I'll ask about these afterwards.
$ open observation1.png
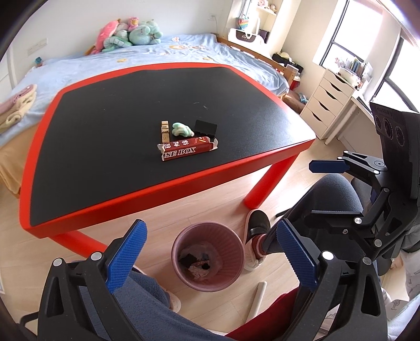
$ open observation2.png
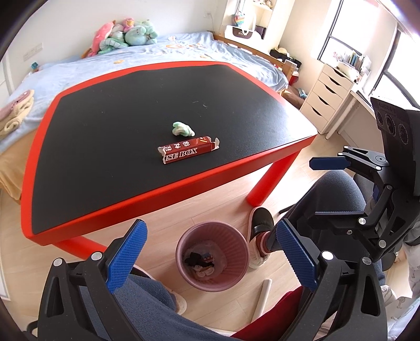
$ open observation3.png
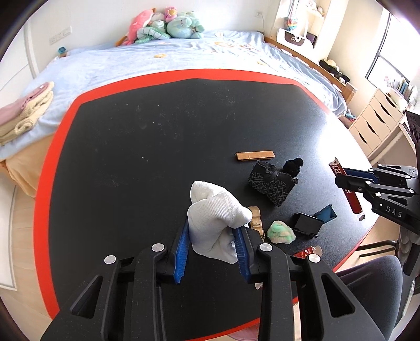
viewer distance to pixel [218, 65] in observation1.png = 57.4 cm
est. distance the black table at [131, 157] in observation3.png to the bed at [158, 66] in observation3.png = 53.0 cm
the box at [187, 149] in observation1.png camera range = 23.9 cm
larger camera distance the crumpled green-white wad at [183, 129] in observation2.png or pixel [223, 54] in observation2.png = Pixel [223, 54] in observation2.png
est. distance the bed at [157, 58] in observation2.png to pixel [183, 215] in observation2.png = 85.0 cm
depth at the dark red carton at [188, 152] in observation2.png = 23.7 cm
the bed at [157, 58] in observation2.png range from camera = 68.5 cm
